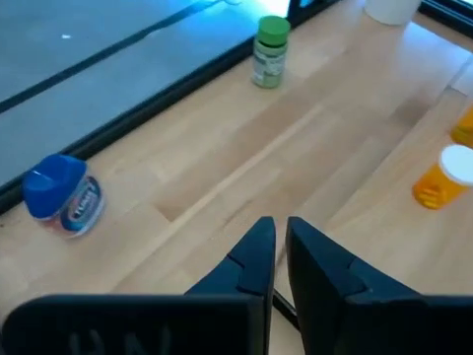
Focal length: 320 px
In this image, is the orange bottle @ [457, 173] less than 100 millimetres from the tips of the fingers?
No

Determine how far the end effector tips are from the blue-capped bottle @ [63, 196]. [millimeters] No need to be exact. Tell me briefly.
approx 270 millimetres

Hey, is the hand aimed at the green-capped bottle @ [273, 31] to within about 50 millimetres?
No

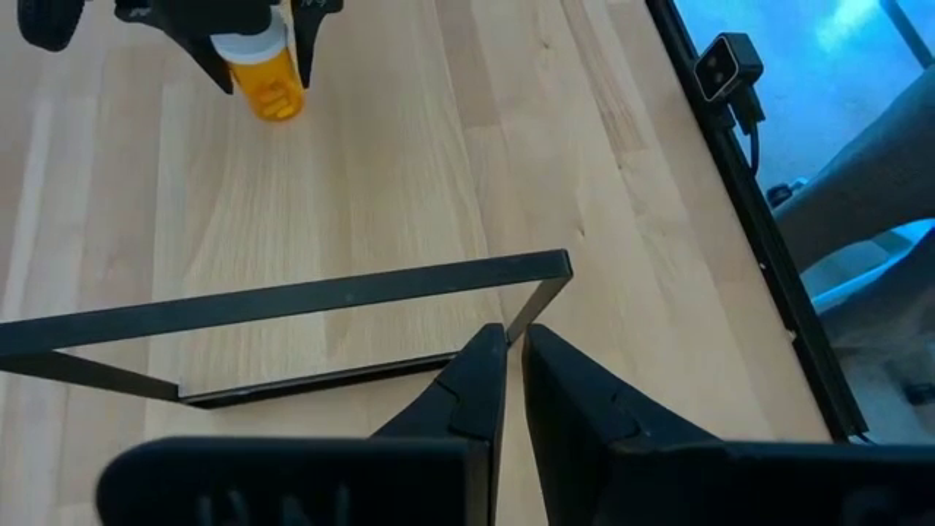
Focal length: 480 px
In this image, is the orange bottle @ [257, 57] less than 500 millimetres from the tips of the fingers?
Yes

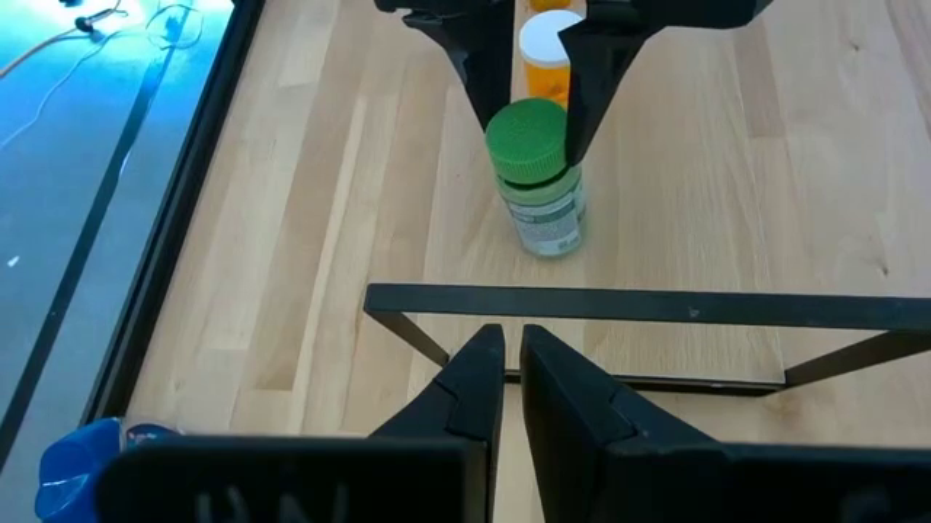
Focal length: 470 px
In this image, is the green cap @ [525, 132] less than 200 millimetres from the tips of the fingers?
Yes

